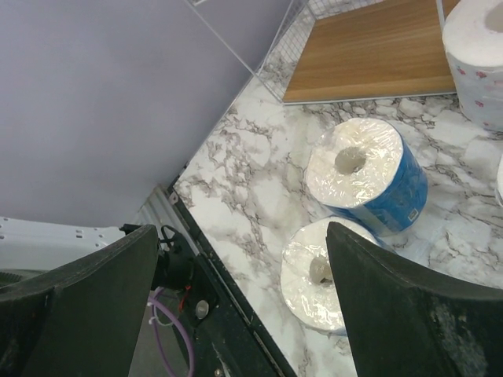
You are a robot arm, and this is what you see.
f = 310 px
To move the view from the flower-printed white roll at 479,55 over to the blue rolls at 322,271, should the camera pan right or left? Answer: left
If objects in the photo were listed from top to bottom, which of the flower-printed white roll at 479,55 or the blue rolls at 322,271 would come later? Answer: the blue rolls
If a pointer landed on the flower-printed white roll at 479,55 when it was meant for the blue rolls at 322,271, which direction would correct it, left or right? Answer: left
